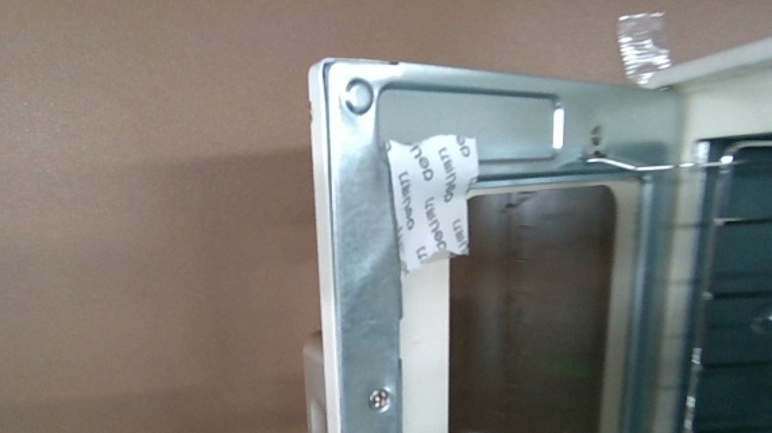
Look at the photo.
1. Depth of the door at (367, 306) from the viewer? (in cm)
about 13.0 cm
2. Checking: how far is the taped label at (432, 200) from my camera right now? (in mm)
about 132 mm
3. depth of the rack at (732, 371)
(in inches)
about 6.9 in
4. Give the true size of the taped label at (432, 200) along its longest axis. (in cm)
about 3.0 cm
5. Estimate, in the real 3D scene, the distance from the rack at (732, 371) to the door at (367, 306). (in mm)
about 136 mm
